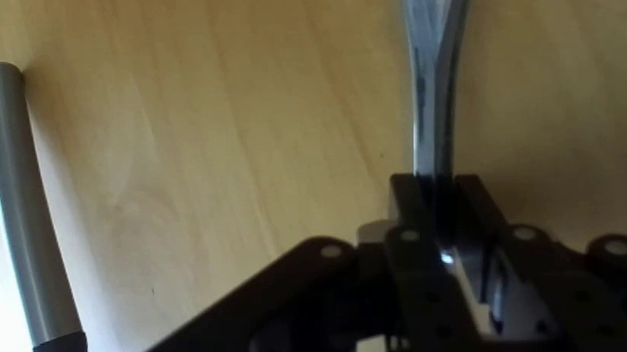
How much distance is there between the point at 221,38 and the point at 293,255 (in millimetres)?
143

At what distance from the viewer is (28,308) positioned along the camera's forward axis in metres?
0.284

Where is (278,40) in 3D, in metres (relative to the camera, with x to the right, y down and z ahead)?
(-0.013, -0.053, 0.217)

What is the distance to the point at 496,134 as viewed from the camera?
0.168 m

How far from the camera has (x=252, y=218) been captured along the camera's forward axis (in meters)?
0.233

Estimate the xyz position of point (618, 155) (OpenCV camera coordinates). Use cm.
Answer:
(8.3, -0.6, 14.8)

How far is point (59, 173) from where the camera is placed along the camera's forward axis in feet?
1.045

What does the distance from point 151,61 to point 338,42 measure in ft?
0.351

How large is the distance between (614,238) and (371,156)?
0.090 m

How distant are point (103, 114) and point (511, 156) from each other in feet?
0.689

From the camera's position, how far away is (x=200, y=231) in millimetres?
252

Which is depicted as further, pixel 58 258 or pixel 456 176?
pixel 58 258

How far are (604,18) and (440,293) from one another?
9.8 centimetres

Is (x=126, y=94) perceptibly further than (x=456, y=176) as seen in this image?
Yes

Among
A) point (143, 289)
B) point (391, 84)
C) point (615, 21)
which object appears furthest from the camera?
point (143, 289)

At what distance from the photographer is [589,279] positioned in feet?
0.334

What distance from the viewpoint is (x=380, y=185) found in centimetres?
19.4

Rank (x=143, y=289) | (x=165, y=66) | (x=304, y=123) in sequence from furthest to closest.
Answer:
(x=143, y=289) → (x=165, y=66) → (x=304, y=123)

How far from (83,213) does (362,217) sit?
17.6 centimetres

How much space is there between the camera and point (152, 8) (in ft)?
0.858

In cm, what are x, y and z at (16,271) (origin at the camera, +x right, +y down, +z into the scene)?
(-14.8, 4.7, 29.0)

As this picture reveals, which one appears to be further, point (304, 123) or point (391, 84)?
point (304, 123)

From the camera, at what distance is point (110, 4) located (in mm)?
281
